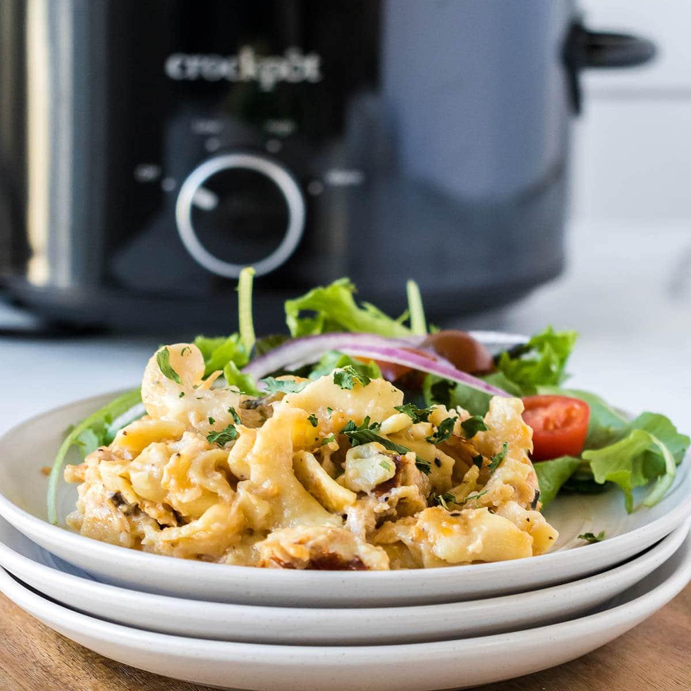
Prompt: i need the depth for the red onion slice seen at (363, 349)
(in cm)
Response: 54.4 centimeters

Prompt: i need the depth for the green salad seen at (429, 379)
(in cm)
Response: 54.5 centimeters

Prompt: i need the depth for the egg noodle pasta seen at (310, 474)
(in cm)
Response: 41.1 centimeters

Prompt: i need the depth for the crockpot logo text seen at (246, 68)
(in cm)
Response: 61.9 centimeters

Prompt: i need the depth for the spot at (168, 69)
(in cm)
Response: 61.8 centimeters

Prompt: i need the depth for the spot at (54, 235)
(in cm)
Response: 64.0 centimeters

